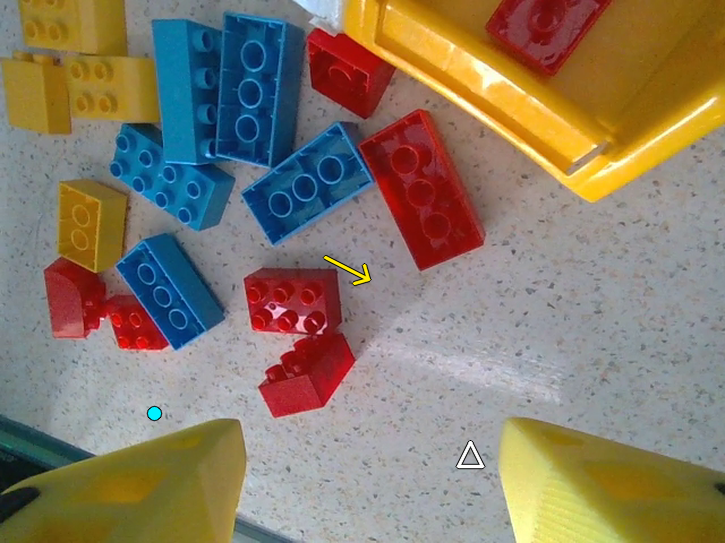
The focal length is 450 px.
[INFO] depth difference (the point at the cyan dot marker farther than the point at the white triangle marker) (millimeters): 75
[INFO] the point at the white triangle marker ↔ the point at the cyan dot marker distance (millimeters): 229
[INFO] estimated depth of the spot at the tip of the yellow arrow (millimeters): 239
